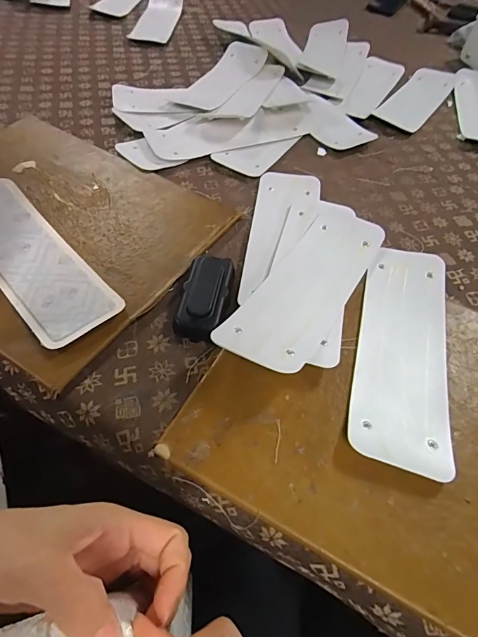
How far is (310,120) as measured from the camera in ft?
2.229

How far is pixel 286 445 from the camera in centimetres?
32.8

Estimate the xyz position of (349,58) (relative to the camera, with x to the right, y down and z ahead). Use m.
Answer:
(0.243, -0.574, 0.869)

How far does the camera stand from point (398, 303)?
1.429ft

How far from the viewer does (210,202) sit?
1.753 feet

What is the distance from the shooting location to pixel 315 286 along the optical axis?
0.436 meters

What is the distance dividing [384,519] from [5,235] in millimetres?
481

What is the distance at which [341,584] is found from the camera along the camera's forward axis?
0.288 m

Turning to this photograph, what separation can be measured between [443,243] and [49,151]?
56.5 cm

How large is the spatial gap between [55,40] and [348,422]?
3.209 ft

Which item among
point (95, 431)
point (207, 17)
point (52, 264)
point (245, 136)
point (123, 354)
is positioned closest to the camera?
point (95, 431)

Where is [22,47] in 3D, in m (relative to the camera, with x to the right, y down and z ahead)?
(-0.434, -0.544, 0.791)

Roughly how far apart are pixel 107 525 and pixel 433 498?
244 millimetres

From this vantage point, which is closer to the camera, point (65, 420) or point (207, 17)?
point (65, 420)

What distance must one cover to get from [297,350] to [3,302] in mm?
299

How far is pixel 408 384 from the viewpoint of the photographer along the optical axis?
37.1 cm

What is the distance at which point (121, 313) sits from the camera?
1.307 feet

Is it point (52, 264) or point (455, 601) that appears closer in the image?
point (455, 601)

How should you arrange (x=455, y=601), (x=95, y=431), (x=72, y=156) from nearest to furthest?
(x=455, y=601)
(x=95, y=431)
(x=72, y=156)

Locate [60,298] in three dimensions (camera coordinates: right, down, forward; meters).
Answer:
(-0.185, -0.021, 0.407)

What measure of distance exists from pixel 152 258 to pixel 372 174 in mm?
375

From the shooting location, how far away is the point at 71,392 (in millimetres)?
359

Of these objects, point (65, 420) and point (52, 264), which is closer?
point (65, 420)
